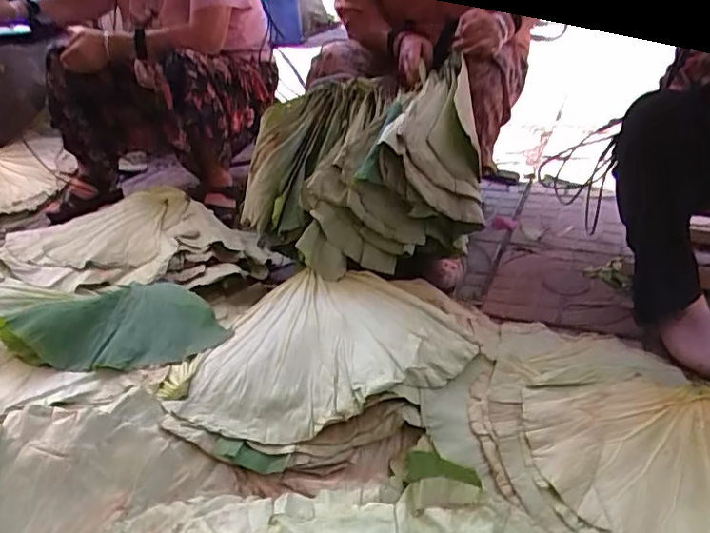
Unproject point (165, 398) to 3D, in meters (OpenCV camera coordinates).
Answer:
(-0.286, 0.199, 0.895)

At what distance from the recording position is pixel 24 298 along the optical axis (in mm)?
1118

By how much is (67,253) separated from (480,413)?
991 millimetres

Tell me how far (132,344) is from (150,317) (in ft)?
0.211

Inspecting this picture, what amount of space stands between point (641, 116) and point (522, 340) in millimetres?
414

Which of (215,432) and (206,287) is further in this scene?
(206,287)

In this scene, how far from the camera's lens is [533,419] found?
0.823 m

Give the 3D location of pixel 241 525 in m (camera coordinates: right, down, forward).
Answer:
(-0.136, 0.310, 0.710)

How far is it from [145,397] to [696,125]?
3.094 ft

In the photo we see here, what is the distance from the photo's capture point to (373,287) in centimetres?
106.1

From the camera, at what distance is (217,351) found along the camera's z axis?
0.973m

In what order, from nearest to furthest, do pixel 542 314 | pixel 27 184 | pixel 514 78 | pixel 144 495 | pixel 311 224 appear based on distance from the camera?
pixel 144 495 < pixel 311 224 < pixel 542 314 < pixel 514 78 < pixel 27 184

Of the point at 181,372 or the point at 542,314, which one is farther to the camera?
the point at 542,314

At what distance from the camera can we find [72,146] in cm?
181.3

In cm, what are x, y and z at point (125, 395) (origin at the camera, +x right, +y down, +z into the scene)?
(-34.3, 19.3, 88.6)

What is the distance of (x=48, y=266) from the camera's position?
132.1cm

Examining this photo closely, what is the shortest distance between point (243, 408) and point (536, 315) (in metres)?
0.629

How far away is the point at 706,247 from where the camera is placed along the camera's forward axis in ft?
4.537

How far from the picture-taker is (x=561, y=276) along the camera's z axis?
1324 millimetres

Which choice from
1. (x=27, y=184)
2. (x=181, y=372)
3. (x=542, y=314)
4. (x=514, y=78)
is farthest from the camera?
(x=27, y=184)

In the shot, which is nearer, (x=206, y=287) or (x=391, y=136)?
(x=391, y=136)

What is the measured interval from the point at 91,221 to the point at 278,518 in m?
1.064

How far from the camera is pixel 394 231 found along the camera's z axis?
1.117 meters
